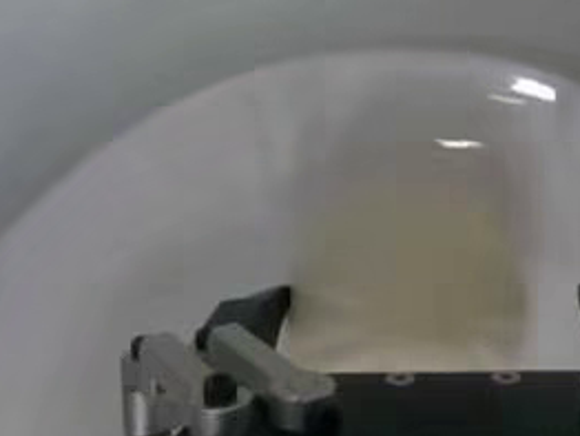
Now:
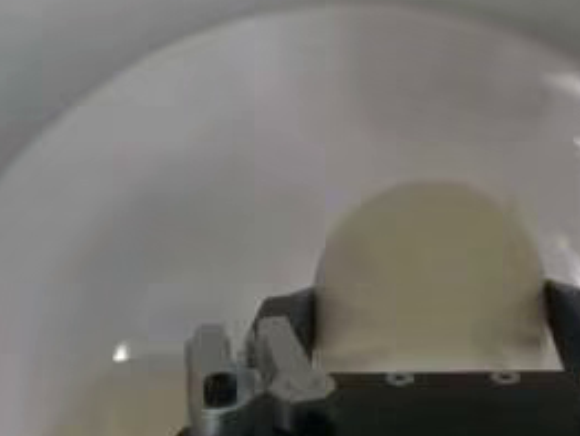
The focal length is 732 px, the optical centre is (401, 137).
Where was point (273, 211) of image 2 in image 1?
[296, 273]
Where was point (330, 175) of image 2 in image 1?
[362, 235]
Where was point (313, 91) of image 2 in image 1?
[345, 142]
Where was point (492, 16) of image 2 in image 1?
[544, 59]
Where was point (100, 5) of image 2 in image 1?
[111, 36]
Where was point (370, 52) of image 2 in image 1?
[411, 99]
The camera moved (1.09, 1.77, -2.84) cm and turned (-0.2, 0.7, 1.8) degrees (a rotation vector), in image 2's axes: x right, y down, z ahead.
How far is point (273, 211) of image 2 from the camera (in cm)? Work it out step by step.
Match in image 1: (296, 273)
Lens distortion: small
With the camera's turn undone = (296, 273) rotated by (0.2, -0.7, -1.8) degrees = (291, 274)
Disparity in y = 274 - 211 = 63 px
Pixels from centre = 274 - 137 = 137 px
Depth = (focal length * move down - pixels from centre * move ahead) / disparity = (732 * 1.77 - 137 * (-2.84)) / 63 = (1295.64 - (-389.08)) / 63 = 1684.72 / 63 = 26.7 cm
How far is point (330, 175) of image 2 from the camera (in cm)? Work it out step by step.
Match in image 1: (362, 235)
Lens distortion: small
With the camera's turn undone = (362, 235) rotated by (0.2, -0.7, -1.8) degrees = (356, 234)
Disparity in y = 234 - 175 = 59 px
Pixels from centre = 234 - 137 = 97 px
Depth = (focal length * move down - pixels from centre * move ahead) / disparity = (732 * 1.77 - 97 * (-2.84)) / 59 = (1295.64 - (-275.48)) / 59 = 1571.12 / 59 = 26.6 cm
